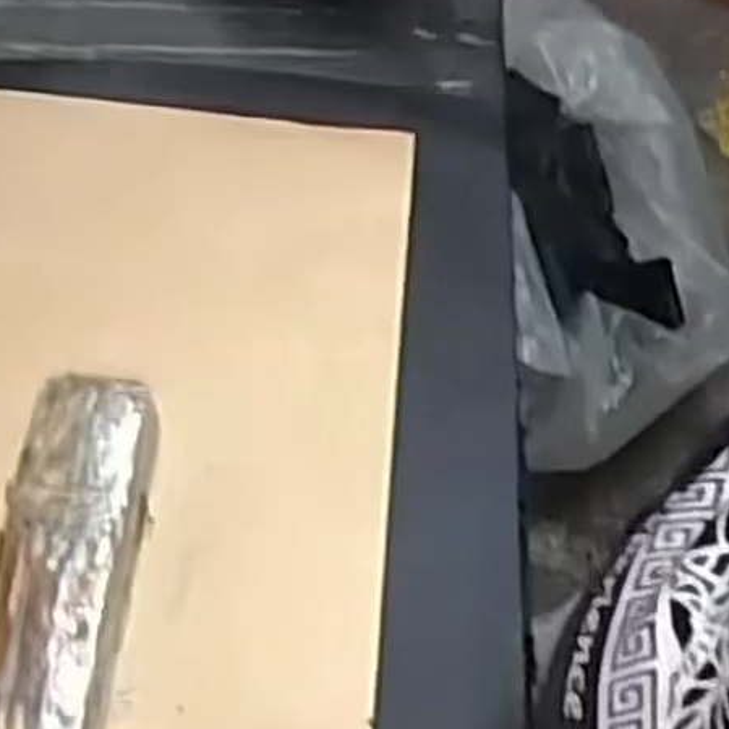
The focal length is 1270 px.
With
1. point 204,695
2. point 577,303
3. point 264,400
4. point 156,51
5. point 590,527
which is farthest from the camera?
point 590,527

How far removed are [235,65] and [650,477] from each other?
0.985 metres

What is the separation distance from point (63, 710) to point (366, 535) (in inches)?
4.81

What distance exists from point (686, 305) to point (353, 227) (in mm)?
866

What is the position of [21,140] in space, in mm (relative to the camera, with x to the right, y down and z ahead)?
(-138, -90, 510)

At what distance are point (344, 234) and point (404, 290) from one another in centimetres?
3.4

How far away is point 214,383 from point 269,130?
12.0 cm

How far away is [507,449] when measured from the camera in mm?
483

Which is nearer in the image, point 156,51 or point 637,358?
point 156,51

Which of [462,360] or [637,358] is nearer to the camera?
[462,360]

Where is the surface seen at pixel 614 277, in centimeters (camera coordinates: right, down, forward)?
(25.3, -8.8, 127.9)

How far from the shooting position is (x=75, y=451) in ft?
1.405

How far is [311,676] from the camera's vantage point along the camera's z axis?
432mm

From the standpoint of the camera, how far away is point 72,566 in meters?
0.411

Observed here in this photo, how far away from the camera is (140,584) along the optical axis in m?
0.442

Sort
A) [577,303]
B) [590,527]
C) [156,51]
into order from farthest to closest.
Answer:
[590,527] → [577,303] → [156,51]

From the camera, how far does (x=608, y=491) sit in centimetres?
141.3

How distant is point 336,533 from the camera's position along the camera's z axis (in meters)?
0.457

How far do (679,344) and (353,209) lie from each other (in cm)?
82.6

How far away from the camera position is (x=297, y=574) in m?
0.450

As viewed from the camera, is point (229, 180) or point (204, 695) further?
point (229, 180)

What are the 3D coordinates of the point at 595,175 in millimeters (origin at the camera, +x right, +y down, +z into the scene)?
(254, -208, 1390)

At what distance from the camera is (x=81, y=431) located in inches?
17.00
